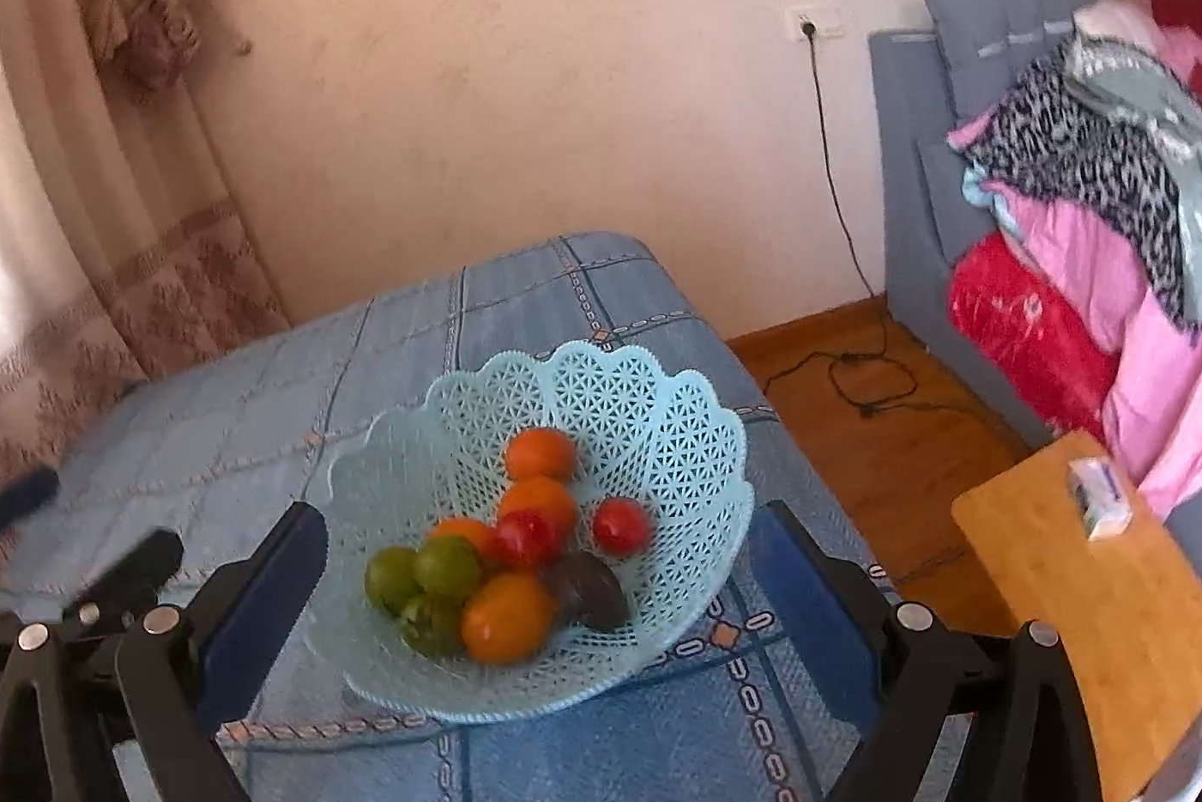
> Scanning the image right to left, which of the green fruit at (389, 582) or the red fruit at (622, 527) would the arm reach last?
the green fruit
> Tapping the red fruit at (622, 527) on its right side as the camera sees it: will that move the red fruit at (622, 527) away from the green fruit at (389, 582)?
no
